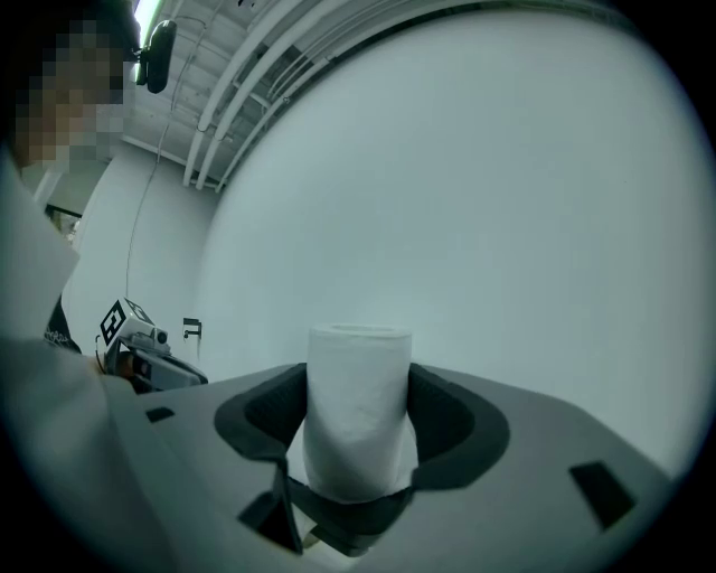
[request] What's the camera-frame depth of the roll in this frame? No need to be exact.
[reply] 7 cm
